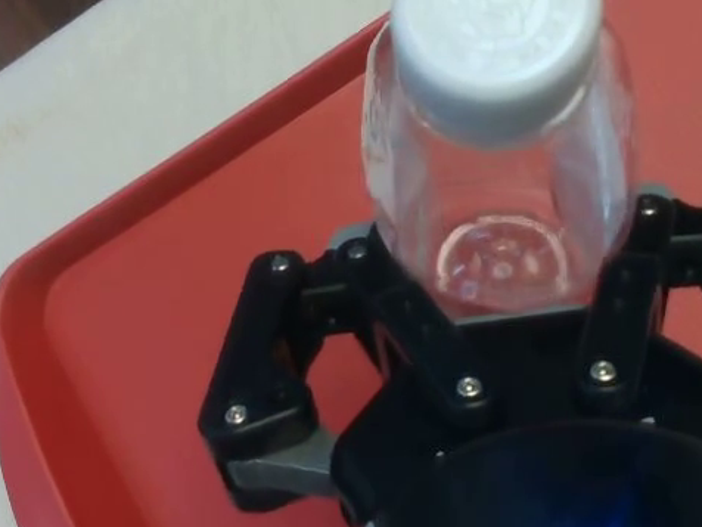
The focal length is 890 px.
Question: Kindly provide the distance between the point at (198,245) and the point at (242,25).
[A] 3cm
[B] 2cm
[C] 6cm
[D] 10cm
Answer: D

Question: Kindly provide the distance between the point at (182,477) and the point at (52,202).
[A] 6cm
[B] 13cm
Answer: B

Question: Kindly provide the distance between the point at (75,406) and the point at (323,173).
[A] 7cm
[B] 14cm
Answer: B

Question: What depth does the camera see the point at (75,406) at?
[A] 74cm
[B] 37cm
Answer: B

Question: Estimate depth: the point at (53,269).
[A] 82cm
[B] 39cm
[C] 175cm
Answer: B

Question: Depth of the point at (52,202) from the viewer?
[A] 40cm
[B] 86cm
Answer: A

